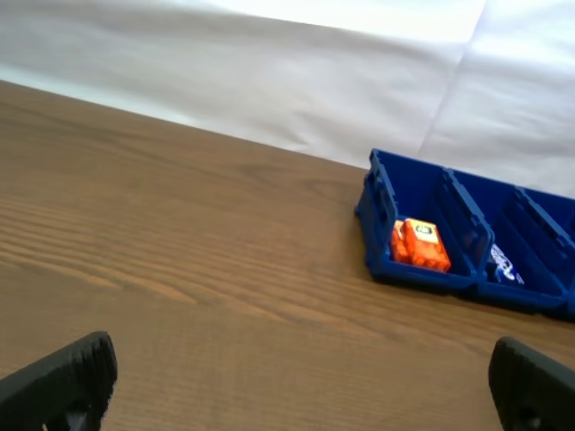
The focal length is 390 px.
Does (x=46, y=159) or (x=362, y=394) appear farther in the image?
(x=46, y=159)

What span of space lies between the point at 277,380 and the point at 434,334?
0.158m

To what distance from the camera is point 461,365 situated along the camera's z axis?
0.324m

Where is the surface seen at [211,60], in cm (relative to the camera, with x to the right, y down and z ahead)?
(-10.4, -21.3, 53.5)

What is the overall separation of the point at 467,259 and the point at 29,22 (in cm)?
62.3

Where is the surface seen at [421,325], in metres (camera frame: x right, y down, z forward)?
(0.123, 0.101, 0.353)

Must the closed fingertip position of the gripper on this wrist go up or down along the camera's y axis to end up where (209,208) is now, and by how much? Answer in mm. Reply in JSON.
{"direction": "up", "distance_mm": 43}

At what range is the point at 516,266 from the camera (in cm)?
44.0

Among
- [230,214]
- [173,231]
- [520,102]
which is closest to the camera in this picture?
[173,231]

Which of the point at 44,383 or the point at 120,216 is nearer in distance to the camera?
the point at 44,383

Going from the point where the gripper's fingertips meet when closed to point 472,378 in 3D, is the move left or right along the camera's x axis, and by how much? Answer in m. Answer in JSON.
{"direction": "right", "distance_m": 0.150}

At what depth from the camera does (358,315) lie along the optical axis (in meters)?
0.345

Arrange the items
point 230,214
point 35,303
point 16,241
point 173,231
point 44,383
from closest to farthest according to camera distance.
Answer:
point 44,383, point 35,303, point 16,241, point 173,231, point 230,214

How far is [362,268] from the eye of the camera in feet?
1.328

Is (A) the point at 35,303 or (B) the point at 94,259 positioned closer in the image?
(A) the point at 35,303

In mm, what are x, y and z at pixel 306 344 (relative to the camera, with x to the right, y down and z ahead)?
(15, 102, 306)

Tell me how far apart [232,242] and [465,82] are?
0.392 meters

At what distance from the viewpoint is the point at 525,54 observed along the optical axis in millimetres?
506

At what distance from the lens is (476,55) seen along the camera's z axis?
1.673ft

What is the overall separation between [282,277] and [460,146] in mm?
377

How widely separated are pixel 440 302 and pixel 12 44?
64.3 centimetres

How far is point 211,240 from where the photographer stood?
0.385 metres

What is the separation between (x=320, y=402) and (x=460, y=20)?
48.2 cm

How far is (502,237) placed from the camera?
47.4 centimetres

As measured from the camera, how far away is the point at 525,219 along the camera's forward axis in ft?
1.459

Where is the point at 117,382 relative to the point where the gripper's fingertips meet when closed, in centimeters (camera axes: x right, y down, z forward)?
(-10.9, 7.0, 15.0)

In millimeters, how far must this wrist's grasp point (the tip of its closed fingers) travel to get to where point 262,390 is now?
188
